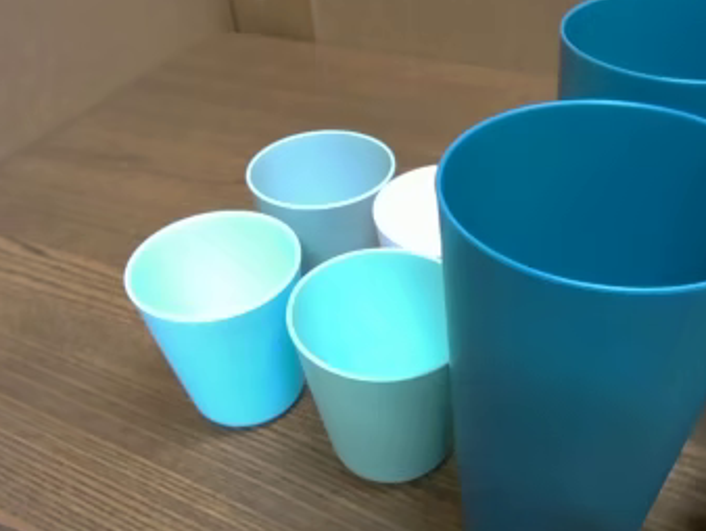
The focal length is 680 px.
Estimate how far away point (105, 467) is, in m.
0.323
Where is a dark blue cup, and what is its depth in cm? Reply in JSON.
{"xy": [615, 322], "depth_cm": 15.3}
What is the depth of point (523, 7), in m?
0.587
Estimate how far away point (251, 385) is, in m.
0.310
